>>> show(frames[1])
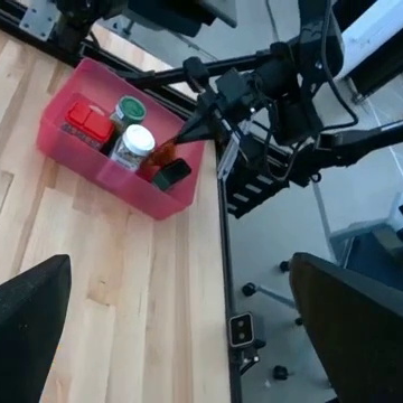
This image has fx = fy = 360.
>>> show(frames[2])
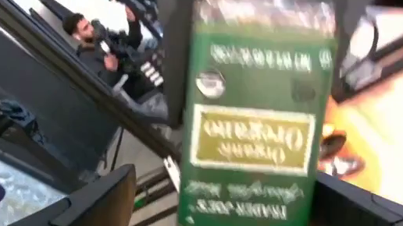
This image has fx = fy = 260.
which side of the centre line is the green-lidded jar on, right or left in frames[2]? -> right
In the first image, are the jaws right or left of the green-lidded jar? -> right
